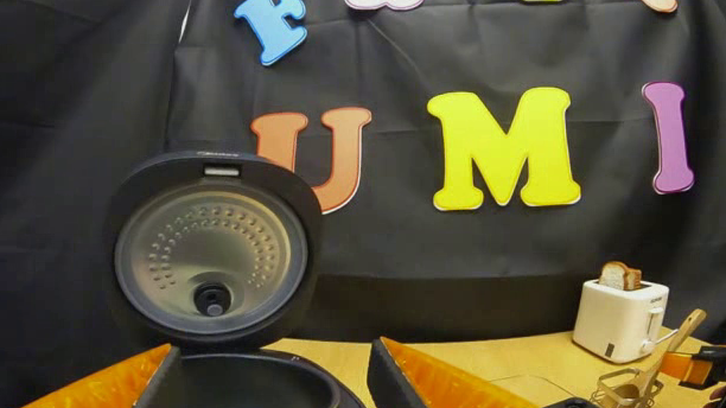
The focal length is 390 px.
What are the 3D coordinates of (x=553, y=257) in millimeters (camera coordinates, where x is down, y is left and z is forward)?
(130, -413, 730)

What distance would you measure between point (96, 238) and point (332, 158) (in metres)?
0.643

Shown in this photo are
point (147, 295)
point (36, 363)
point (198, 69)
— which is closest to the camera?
point (147, 295)

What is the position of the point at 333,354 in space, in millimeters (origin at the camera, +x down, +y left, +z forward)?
(361, 48, 743)

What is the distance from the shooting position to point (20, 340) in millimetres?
568

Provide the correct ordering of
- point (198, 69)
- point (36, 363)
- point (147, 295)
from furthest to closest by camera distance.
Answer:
point (198, 69) → point (36, 363) → point (147, 295)

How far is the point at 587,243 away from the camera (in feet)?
2.315

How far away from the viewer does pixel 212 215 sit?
1.035 ft

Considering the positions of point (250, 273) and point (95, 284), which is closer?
point (250, 273)

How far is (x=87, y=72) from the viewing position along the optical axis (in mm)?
723

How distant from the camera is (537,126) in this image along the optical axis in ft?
2.378

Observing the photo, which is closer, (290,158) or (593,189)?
(593,189)

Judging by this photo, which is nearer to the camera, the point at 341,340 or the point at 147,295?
the point at 147,295

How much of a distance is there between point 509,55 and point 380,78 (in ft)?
1.036

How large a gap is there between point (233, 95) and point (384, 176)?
499 mm

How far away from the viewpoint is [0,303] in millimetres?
540

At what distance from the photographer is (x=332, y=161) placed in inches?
34.02

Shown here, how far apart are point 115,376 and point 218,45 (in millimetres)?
1126

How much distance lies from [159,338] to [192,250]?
12.3cm

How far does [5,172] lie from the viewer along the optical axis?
0.564 m

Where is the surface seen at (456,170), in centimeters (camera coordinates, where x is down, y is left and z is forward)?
(-7.9, -20.0, 78.4)

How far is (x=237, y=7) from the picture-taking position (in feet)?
3.196

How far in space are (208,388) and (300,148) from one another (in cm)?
66.5
